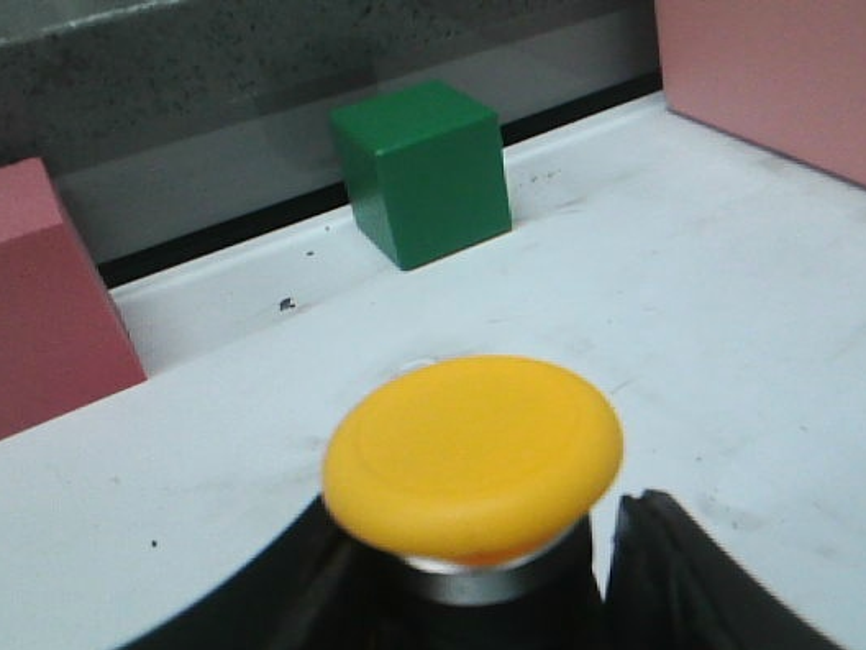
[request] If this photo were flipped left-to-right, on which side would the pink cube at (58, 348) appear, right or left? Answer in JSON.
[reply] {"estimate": "right"}
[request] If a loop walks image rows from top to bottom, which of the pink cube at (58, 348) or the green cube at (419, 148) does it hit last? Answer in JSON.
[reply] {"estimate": "the pink cube"}
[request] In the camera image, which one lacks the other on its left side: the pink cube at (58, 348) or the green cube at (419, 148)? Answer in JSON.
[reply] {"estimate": "the pink cube"}
